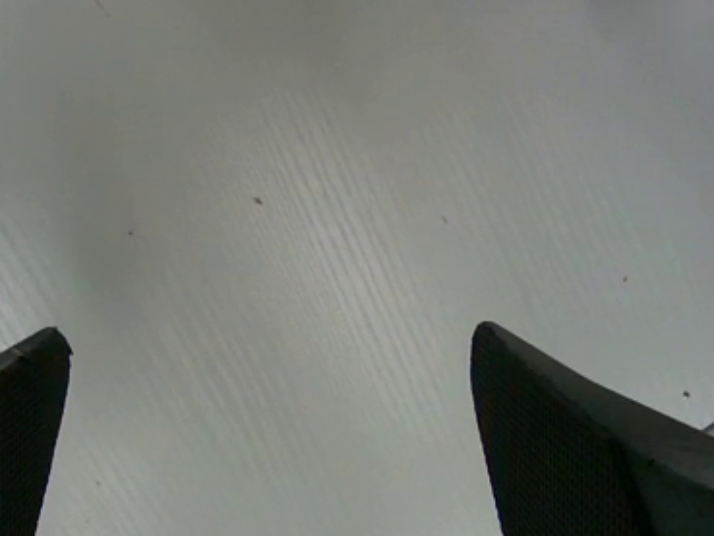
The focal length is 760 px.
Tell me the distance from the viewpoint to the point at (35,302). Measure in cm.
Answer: 28.1 cm
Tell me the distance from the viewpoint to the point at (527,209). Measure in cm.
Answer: 34.7 cm
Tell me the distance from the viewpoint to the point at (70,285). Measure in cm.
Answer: 28.5 cm
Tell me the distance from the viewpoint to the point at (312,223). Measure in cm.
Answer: 31.5 cm
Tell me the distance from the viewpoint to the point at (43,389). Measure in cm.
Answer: 12.9 cm
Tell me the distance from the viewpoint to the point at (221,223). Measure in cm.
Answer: 30.2 cm
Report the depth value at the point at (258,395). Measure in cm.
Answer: 31.7 cm
